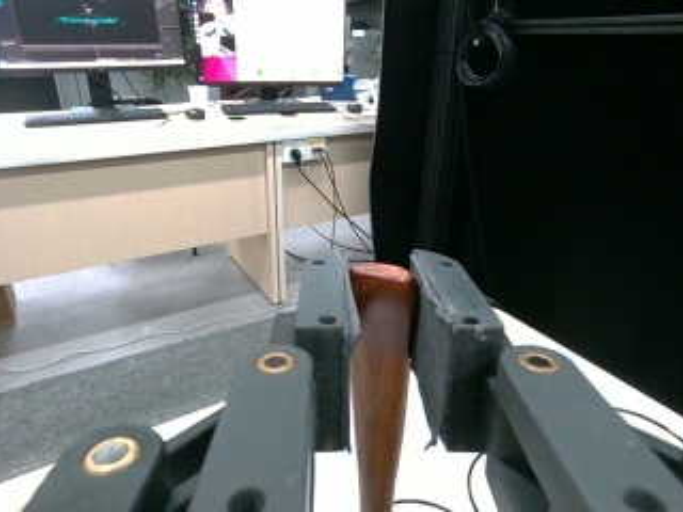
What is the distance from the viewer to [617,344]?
125.6 cm

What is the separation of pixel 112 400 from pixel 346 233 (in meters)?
1.463

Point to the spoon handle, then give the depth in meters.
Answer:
(380, 363), 0.099 meters

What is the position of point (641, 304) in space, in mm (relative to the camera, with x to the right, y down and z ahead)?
(767, 123, 1176)

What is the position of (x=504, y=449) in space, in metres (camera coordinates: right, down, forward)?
(0.025, 0.029, 0.070)

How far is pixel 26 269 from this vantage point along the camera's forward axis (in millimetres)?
1395

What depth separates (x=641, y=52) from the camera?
3.430 feet

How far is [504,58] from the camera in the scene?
125.5cm

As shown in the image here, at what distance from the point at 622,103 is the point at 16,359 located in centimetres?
199.3

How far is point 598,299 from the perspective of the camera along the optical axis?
1274 mm

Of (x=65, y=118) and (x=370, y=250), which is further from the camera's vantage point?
(x=370, y=250)

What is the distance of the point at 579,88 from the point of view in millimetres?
1176

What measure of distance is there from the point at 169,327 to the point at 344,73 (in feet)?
4.212

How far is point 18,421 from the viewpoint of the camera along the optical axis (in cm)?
131.8

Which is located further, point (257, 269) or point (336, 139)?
point (257, 269)

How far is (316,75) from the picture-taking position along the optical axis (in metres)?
1.968

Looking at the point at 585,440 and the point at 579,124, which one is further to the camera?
the point at 579,124

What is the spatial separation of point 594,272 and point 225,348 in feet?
3.991
